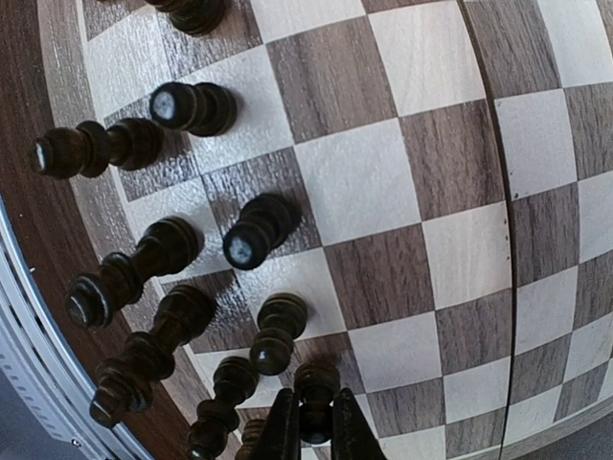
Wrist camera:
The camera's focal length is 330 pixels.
From where this photo was taken, how far away is point 383,148?
Answer: Estimated at 3.4 inches.
In this picture, how far from the camera is point 226,395?
Answer: It's about 3.8 inches away.
Tell me the distance from the camera to point 355,272.
Answer: Roughly 3.8 inches.
How far would I have to move to get from point 477,288 to point 226,395 in a straight line?
Answer: I get 3.5 inches.
What's the depth to point 477,288?
Answer: Somewhere near 3.7 inches.
